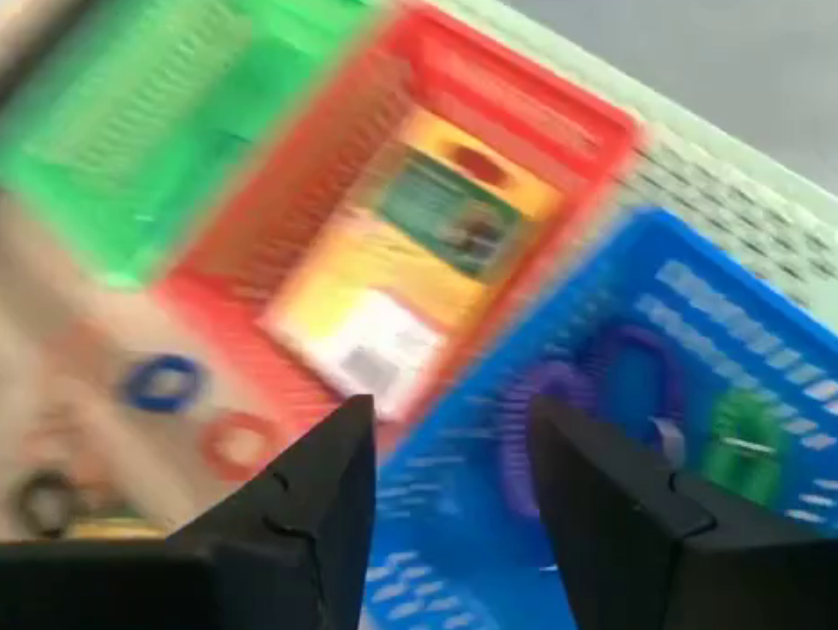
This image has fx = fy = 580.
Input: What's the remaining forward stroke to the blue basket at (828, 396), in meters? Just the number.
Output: 0.056
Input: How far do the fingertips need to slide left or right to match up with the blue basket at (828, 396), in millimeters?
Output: right: 114
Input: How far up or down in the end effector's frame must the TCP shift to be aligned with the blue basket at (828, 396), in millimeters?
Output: down: 28
